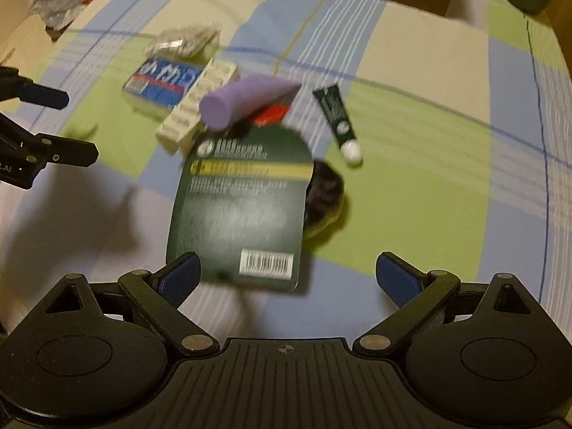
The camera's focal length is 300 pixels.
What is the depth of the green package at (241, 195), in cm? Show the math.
Actual size ≈ 10.1 cm
Opposite edges: (230, 279), (250, 131)
Size in pixels = √((250 - 230)² + (279 - 131)²) = 149 px
Distance from the camera = focal length · actual size / size in pixels = 300 · 10.1 / 149 = 20.3 cm
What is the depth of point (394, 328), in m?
0.062
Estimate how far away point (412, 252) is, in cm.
20.5
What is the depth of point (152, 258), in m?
0.214
